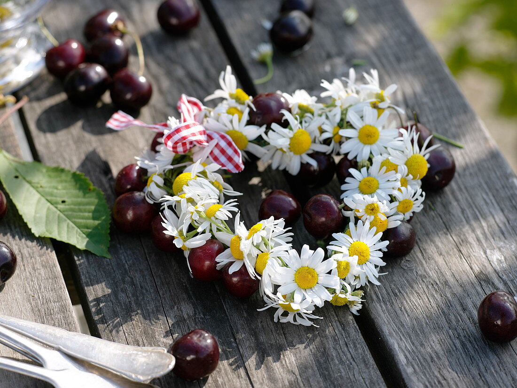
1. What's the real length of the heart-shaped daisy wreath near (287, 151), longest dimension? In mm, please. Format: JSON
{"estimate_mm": 159}
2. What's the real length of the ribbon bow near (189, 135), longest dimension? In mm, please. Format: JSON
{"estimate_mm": 66}
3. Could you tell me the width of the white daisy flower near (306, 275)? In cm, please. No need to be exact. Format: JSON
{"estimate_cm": 3}
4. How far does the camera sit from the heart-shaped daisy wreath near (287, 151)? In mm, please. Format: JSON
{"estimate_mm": 395}
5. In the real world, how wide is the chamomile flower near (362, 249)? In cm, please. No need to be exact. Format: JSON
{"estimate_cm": 3}
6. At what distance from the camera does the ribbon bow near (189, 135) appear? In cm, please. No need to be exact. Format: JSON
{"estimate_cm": 38}
